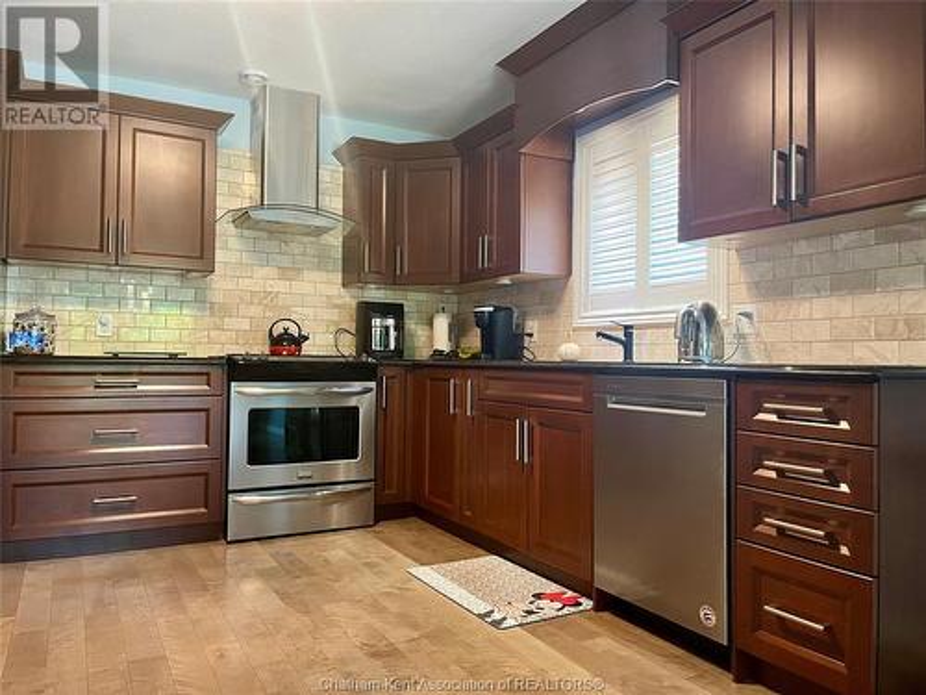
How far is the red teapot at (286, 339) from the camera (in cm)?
425.4
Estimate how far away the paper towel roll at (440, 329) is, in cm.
465.6
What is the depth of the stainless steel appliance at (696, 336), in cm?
274.0
